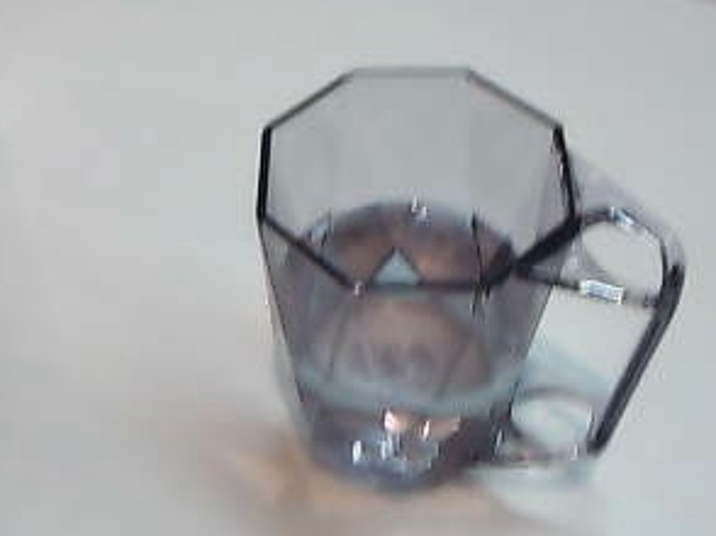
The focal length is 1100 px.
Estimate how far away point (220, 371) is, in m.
0.365
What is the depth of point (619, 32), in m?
0.469
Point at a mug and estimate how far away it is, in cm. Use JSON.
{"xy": [427, 205], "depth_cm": 32.5}
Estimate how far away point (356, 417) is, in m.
0.304
